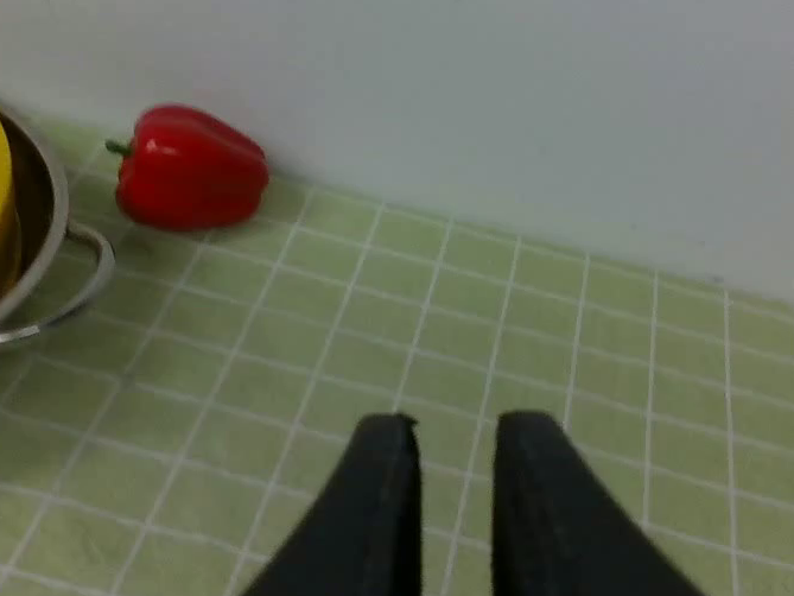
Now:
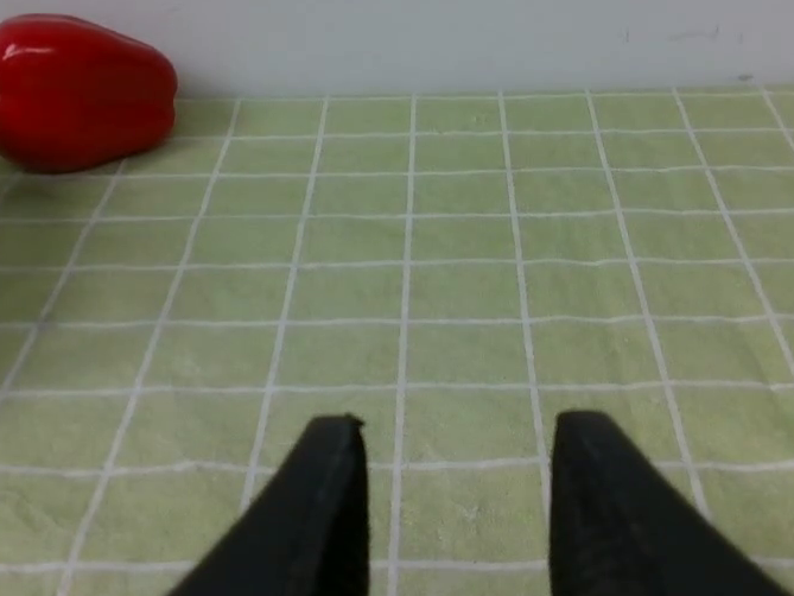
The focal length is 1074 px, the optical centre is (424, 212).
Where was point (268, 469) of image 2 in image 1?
[254, 557]
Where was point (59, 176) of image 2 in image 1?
[160, 232]
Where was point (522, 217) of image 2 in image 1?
[495, 376]
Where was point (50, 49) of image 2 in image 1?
[178, 151]
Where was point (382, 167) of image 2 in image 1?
[405, 293]
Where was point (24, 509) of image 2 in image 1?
[87, 543]
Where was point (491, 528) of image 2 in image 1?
out of view
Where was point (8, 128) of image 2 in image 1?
[132, 198]
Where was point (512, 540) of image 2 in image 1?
out of view
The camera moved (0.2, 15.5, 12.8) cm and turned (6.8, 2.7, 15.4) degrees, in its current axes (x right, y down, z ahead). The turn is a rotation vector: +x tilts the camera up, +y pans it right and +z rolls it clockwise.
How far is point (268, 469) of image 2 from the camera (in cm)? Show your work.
Match in image 1: (254, 557)
Lens distortion: small
Corrected for the turn = (254, 557) rotated by (-6.8, -2.7, -15.4) degrees = (314, 748)
Parallax in y = 748 - 469 = 279 px
Pixels from centre = 748 - 212 = 536 px
Depth = (focal length × move down - pixels from centre × move ahead) / parallax = (1074 × 15.5 - 536 × 12.8) / 279 = (16647 - 6860.8) / 279 = 9786.2 / 279 = 35.1 cm
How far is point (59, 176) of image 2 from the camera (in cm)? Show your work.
Match in image 1: (160, 232)
Lens distortion: small
Corrected for the turn = (160, 232) rotated by (-6.8, -2.7, -15.4) degrees = (135, 438)
Parallax in y = 438 - 176 = 262 px
Pixels from centre = 438 - 212 = 226 px
Depth = (focal length × move down - pixels from centre × move ahead) / parallax = (1074 × 15.5 - 226 × 12.8) / 262 = (16647 - 2892.8) / 262 = 13754.2 / 262 = 52.5 cm
